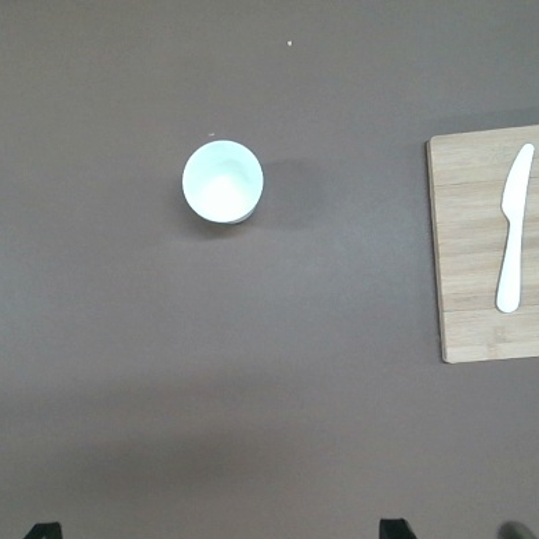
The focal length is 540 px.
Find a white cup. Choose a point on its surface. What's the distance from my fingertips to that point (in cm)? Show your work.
Where the fingertips would meet: at (221, 528), depth ≈ 16.4 cm
White cup: at (223, 178), depth ≈ 56.1 cm
Ahead = object depth - fingertip depth = 56.1 - 16.4 = 39.7 cm
Right of the fingertips ≈ -2.4 cm
Down from the fingertips ≈ -22.2 cm
Straight-line distance = sqrt(ahead^2 + right^2 + down^2) = sqrt(39.7^2 + (-2.4)^2 + (-22.2)^2) = 45.5 cm
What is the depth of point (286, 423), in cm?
59.4
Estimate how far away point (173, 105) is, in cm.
58.3
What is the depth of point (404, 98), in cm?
56.6
